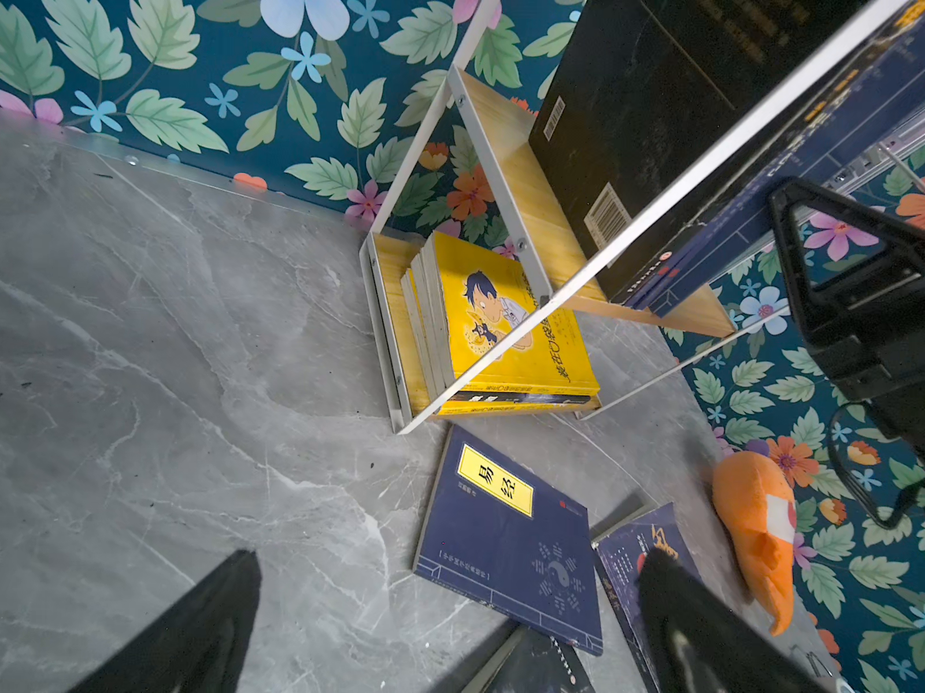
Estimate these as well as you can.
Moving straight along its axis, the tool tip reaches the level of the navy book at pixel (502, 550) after 7.0 in.
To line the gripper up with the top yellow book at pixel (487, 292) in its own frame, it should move 1.6 in right and 1.6 in down.
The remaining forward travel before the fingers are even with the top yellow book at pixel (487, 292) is 12.4 in.
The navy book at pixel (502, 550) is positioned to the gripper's right.
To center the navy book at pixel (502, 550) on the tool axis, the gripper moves 2.0 in right and 8.8 in down.
